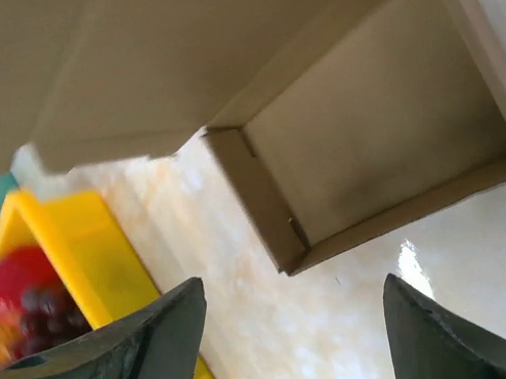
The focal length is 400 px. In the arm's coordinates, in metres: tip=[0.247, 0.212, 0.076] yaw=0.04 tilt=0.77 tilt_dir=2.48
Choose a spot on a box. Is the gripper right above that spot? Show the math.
Box: at (361, 104)
Going straight down, the gripper lands at: (355, 244)
Offset right in the image ≈ -0.012 m
Offset up in the image ≈ 0.059 m
Image right, in the arm's axes = (cos(yaw), sin(yaw)) = (cos(0.04), sin(0.04)) = (0.999, 0.040)
Image up, in the arm's axes = (-sin(yaw), cos(yaw)) = (-0.040, 0.999)
Move = offset right * image right + offset up * image up = -0.012 * (0.999, 0.040) + 0.059 * (-0.040, 0.999) = (-0.014, 0.058) m
New position = tip + move = (0.247, 0.212) + (-0.014, 0.058) = (0.233, 0.270) m
Distance to move = sqrt((-0.014)^2 + 0.058^2) = 0.060 m
Lined up (within 0.02 m)? 0.060 >= 0.02, so no
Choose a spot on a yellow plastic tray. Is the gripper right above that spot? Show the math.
Yellow plastic tray: at (74, 227)
Going straight down, the gripper lands at: (355, 244)
Offset right in the image ≈ -0.230 m
Offset up in the image ≈ -0.044 m (measured parallel to the ground, though from here the point appears above the landing spot)
Image right, in the arm's axes = (cos(yaw), sin(yaw)) = (cos(0.04), sin(0.04)) = (0.999, 0.040)
Image up, in the arm's axes = (-sin(yaw), cos(yaw)) = (-0.040, 0.999)
Move = offset right * image right + offset up * image up = -0.230 * (0.999, 0.040) + (-0.044) * (-0.040, 0.999) = (-0.228, -0.053) m
New position = tip + move = (0.247, 0.212) + (-0.228, -0.053) = (0.019, 0.159) m
Distance to move = sqrt((-0.228)^2 + (-0.053)^2) = 0.234 m
Lined up (within 0.02 m)? 0.234 >= 0.02, so no
